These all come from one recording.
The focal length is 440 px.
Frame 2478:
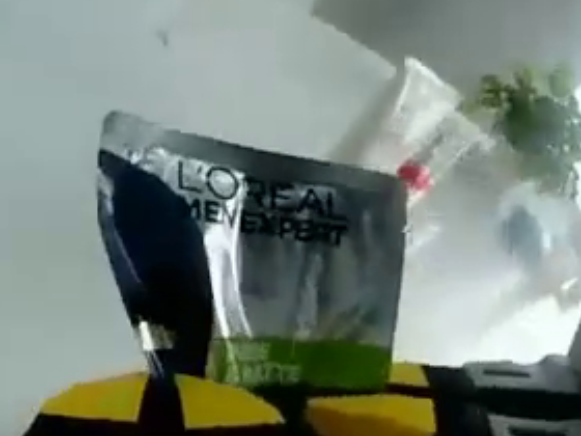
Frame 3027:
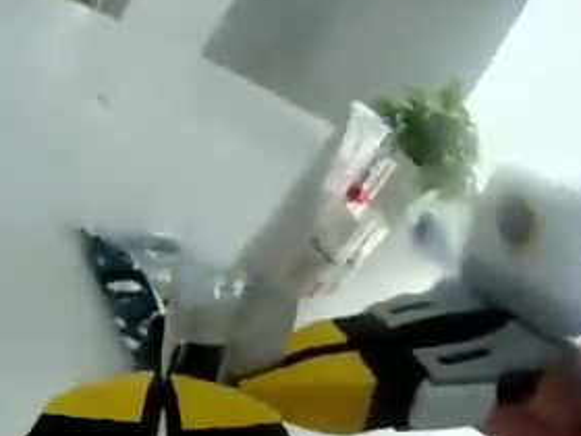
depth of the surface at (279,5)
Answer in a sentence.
Its depth is about 3.185 metres.
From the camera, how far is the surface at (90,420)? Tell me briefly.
0.074 metres.
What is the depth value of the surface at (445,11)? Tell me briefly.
Close to 2.449 metres.
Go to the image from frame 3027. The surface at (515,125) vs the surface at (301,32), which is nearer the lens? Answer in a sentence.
It looks like the surface at (515,125) is nearer.
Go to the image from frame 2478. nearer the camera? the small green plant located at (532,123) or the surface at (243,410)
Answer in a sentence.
The surface at (243,410) is the nearer one.
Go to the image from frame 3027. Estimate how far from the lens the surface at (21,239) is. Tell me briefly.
Looks like 0.250 metres.
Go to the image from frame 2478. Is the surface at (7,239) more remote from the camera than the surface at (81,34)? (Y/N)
N
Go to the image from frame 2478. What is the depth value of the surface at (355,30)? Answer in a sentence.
I'd say 3.142 metres.
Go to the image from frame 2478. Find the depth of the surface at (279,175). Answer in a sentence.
The depth is 0.142 metres.
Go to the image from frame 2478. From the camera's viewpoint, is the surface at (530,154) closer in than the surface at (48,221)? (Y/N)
N
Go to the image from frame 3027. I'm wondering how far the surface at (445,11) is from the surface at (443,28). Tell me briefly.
Around 0.116 metres, point to point.
